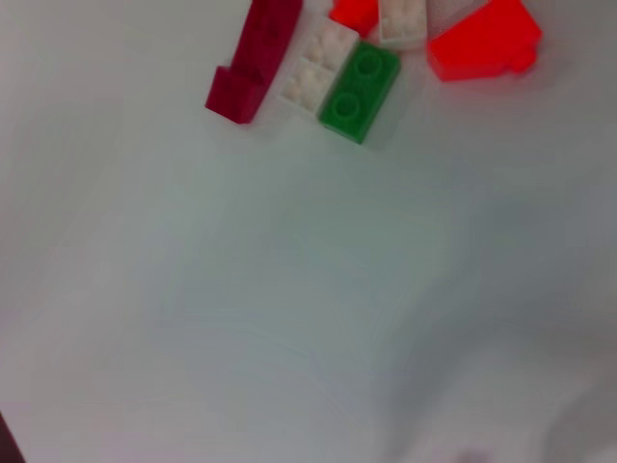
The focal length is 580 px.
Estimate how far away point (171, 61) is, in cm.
22.6
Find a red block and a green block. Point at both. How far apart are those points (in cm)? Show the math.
Red block: pixel (241, 86), depth ≈ 20.8 cm
Green block: pixel (354, 101), depth ≈ 20.0 cm
Difference in the image plane ≈ 4.0 cm
Depth difference = 20.8 - 20.0 = 0.8 cm
Straight-line distance = sqrt(difference in the image plane^2 + depth difference^2) = sqrt(4.0^2 + 0.8^2) = 4.1 cm
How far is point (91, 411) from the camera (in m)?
0.221
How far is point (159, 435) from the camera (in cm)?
21.5
